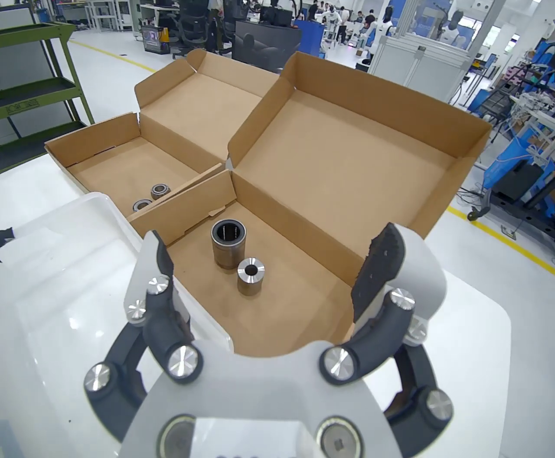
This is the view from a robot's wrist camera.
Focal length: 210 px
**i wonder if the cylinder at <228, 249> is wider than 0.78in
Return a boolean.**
True

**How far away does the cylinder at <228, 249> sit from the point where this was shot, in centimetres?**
28.5cm

